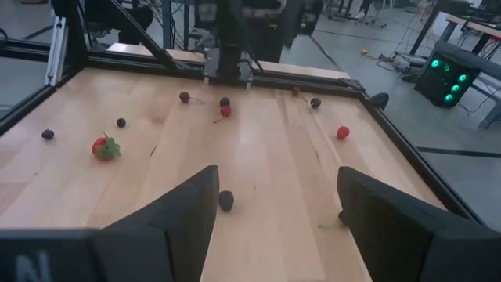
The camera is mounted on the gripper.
How far should I advance the hand so its fingertips are level with the dark berry at x=227, y=200? around 19.5cm
The dark berry at x=227, y=200 - right of the hand or not? no
